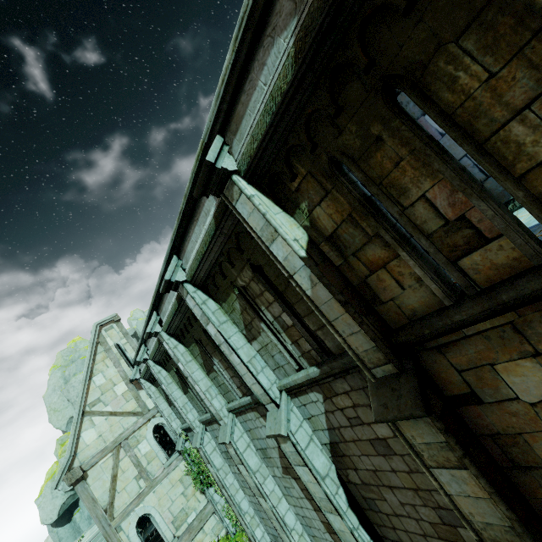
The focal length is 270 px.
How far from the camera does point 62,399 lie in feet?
91.8

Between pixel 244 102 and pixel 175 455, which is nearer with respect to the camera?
pixel 244 102

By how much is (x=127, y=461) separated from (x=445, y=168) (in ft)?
58.0

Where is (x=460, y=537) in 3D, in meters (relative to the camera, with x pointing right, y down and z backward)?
(3.13, 4.40, -4.48)

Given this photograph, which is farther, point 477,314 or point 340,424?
point 340,424

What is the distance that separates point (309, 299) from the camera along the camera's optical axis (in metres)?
4.35

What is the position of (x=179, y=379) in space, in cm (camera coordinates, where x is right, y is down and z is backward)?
(-393, 470, -1171)

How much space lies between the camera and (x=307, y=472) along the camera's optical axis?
20.0ft

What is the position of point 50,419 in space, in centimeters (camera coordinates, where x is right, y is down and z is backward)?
(-2255, 1519, -2770)

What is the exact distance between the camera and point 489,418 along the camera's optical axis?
356cm

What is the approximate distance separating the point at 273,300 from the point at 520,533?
4.51 m

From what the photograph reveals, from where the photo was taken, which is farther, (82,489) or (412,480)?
(82,489)

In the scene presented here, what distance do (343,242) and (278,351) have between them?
3254mm

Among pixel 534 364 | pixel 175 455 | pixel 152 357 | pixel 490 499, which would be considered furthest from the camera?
pixel 175 455

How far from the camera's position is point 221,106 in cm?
421

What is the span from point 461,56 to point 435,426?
13.5 feet

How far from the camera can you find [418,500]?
15.8ft

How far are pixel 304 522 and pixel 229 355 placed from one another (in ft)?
20.0

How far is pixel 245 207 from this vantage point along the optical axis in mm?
4469

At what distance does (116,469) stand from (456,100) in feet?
59.6

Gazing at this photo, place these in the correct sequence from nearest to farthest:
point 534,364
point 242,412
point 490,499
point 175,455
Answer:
1. point 534,364
2. point 490,499
3. point 242,412
4. point 175,455

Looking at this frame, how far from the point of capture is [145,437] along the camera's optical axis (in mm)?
14453

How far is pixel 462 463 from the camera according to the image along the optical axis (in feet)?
11.3
